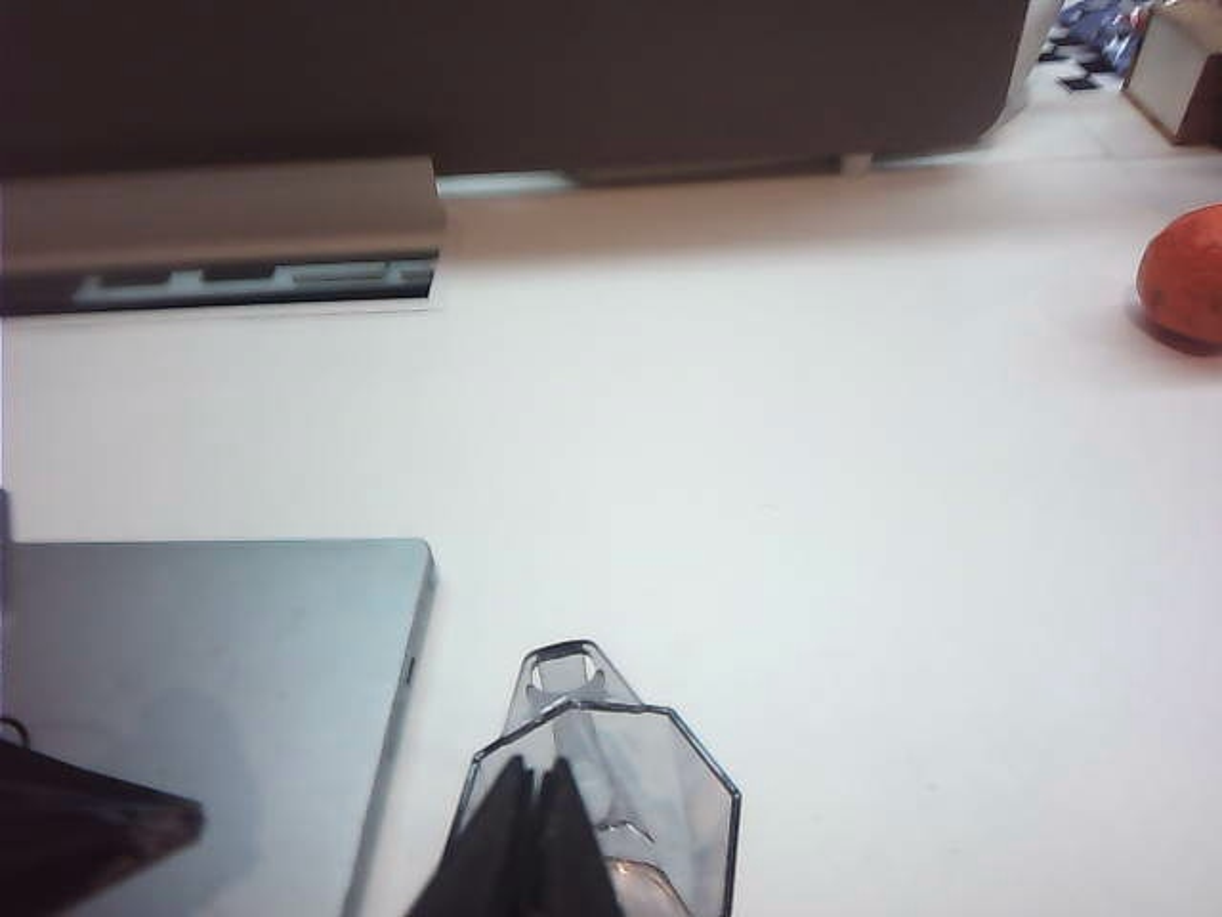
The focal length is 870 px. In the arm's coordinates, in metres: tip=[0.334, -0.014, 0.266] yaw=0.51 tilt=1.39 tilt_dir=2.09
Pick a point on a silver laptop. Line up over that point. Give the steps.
Silver laptop: at (231, 677)
Spot straight below the gripper: below the picture
Offset right in the picture ≈ -0.166 m
Offset up in the picture ≈ 0.159 m
Picture right, in the arm's axes = (cos(yaw), sin(yaw)) = (cos(0.51), sin(0.51)) = (0.873, 0.488)
Picture up, in the arm's axes = (-sin(yaw), cos(yaw)) = (-0.488, 0.873)
Move = offset right * picture right + offset up * picture up = -0.166 * (0.873, 0.488) + 0.159 * (-0.488, 0.873) = (-0.223, 0.058) m
New position = tip + move = (0.334, -0.014) + (-0.223, 0.058) = (0.111, 0.044) m
Distance to move = sqrt((-0.223)^2 + 0.058^2) = 0.230 m
Lined up already (within 0.02 m)? 0.230 >= 0.02, so no
